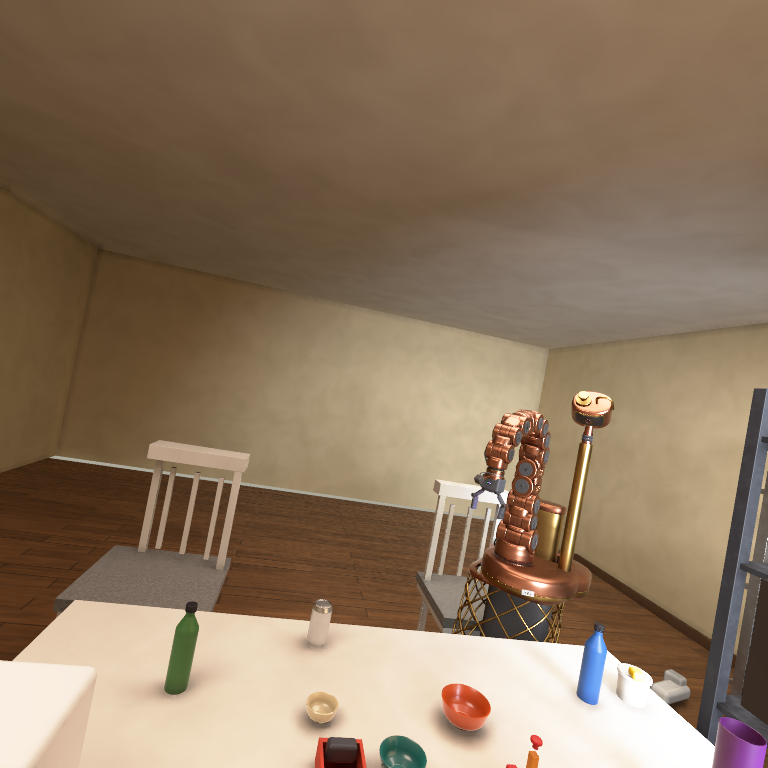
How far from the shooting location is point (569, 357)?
20.448 ft

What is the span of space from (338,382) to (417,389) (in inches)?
45.21

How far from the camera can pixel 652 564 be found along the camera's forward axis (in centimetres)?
424.6

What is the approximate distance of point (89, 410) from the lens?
5.66 m

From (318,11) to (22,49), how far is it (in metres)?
1.42

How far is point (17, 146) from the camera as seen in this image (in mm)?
2902

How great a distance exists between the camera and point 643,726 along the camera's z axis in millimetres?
1230

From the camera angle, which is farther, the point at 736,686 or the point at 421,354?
the point at 421,354

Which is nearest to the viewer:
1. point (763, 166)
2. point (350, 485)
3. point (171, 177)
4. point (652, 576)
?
point (763, 166)

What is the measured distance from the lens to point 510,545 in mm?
1776

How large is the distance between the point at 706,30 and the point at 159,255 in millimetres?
5545

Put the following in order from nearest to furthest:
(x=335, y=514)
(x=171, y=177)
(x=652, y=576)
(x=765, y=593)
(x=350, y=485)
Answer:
(x=765, y=593)
(x=171, y=177)
(x=652, y=576)
(x=335, y=514)
(x=350, y=485)

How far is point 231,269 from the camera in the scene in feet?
17.75

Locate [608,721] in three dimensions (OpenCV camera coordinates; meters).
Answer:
(0.619, 0.931, 1.223)

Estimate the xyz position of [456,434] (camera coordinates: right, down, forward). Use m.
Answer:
(1.071, 0.746, 6.548)

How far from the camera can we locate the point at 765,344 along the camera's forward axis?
358.9cm

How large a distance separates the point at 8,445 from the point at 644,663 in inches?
239.93

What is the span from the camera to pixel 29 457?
5.04 meters

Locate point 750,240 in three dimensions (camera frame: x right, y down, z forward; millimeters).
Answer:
(1923, -753, 2326)

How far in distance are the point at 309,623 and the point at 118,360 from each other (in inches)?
214.19

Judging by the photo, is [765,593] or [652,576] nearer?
[765,593]

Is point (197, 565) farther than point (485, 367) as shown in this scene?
No

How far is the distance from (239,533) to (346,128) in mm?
3538
